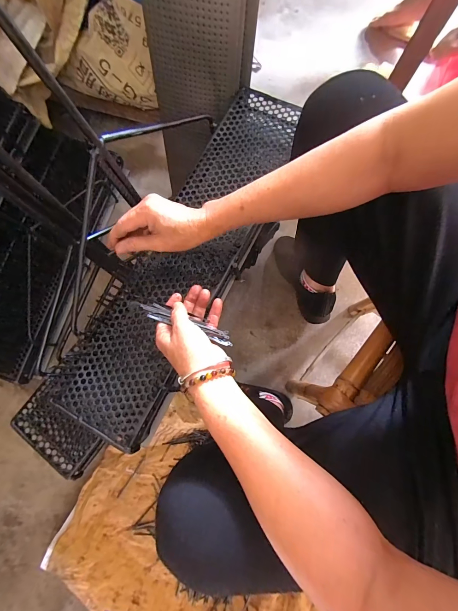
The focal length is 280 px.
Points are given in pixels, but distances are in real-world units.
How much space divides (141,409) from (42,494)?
0.550 metres

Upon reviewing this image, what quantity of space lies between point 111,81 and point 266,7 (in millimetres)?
685

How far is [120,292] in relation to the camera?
17.16 inches

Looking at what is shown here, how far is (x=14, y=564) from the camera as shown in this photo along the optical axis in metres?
0.673

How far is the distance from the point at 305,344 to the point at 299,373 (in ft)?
0.249

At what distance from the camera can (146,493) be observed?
684 millimetres

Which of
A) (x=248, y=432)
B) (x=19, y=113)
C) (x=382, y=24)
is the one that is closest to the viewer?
(x=248, y=432)

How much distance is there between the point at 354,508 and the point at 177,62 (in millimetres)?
663

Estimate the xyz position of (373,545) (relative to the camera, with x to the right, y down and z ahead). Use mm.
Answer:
(116, 192, 228)

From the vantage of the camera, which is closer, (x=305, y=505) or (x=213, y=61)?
(x=305, y=505)

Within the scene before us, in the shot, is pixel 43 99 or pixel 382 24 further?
pixel 382 24

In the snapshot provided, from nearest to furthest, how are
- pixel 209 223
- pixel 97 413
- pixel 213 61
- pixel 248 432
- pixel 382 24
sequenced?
1. pixel 248 432
2. pixel 209 223
3. pixel 97 413
4. pixel 213 61
5. pixel 382 24

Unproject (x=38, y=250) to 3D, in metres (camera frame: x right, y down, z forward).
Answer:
(-0.443, -0.127, 0.661)

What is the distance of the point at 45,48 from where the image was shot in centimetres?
66.6

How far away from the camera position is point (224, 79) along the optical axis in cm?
49.6

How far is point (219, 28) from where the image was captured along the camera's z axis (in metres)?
0.432

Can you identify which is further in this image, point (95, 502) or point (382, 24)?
point (382, 24)

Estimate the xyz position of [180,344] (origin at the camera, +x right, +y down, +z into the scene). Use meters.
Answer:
(-0.051, 0.041, 0.301)

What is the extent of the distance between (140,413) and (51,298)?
0.464 metres

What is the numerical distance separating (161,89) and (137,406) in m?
0.553

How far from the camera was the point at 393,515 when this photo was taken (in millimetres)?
314

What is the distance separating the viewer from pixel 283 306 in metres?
0.771

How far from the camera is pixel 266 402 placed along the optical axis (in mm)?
610
